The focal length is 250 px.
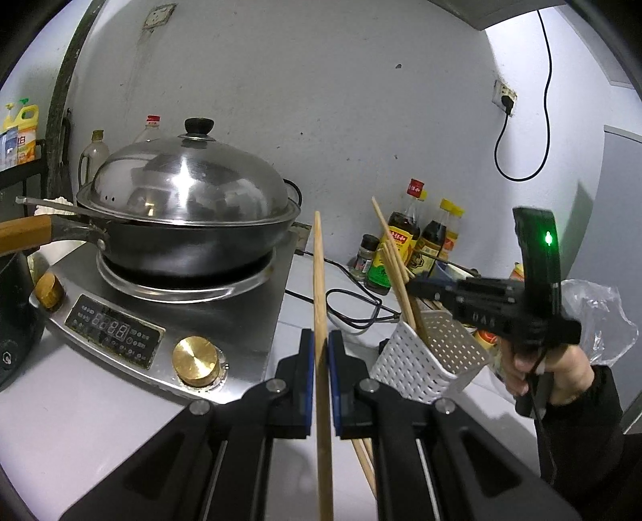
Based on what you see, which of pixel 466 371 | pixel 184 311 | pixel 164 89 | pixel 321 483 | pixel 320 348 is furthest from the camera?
pixel 164 89

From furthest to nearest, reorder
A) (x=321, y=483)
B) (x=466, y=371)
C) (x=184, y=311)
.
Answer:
(x=184, y=311) > (x=466, y=371) > (x=321, y=483)

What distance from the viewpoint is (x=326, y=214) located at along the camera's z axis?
590 mm

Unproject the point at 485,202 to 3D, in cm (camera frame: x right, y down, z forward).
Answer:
(48.5, -20.5, 57.1)

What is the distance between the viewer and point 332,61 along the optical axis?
1.347 feet

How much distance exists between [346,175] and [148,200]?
0.458 meters

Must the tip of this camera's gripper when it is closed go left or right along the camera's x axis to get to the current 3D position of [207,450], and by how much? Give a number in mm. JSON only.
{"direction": "left", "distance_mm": 32}

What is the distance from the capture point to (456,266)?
1.748 feet

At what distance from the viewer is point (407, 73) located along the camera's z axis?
418 mm

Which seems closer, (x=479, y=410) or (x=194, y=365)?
(x=194, y=365)

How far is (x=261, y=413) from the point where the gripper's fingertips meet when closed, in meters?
0.067

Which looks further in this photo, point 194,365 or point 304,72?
point 304,72

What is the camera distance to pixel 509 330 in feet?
0.454

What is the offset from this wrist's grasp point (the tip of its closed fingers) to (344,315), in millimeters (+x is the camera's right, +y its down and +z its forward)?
(48, 41, 311)

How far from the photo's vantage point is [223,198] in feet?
0.745

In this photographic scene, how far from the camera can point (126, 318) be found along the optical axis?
0.190 m

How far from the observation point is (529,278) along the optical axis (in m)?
0.147

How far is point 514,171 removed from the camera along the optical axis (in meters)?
0.521

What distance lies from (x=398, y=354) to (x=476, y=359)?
0.350 feet

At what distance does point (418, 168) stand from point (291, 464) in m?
0.632

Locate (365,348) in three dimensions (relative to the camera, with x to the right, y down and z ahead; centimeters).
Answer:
(7.5, 12.0, 37.4)

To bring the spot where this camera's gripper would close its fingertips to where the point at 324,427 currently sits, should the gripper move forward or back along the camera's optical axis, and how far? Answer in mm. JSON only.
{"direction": "back", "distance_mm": 31}

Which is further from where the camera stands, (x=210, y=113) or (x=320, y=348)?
(x=210, y=113)

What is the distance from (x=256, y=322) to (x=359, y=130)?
0.482 meters

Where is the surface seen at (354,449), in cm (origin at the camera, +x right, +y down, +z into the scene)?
(3.9, 19.1, 21.6)

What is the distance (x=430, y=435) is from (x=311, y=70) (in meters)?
0.631

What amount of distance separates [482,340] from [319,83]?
0.681 m
